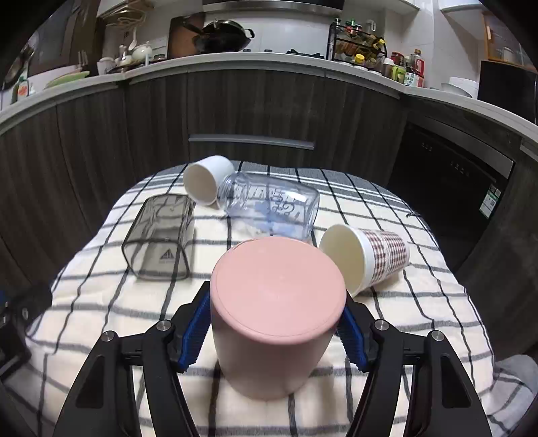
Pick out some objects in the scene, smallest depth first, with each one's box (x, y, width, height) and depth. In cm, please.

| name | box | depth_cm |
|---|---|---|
| checkered paper cup | [318, 224, 92, 72] | 16.3 |
| transparent gray cup | [122, 194, 73, 86] | 17.0 |
| clear plastic bottle | [217, 172, 103, 69] | 25.6 |
| white paper cup | [183, 155, 52, 50] | 28.4 |

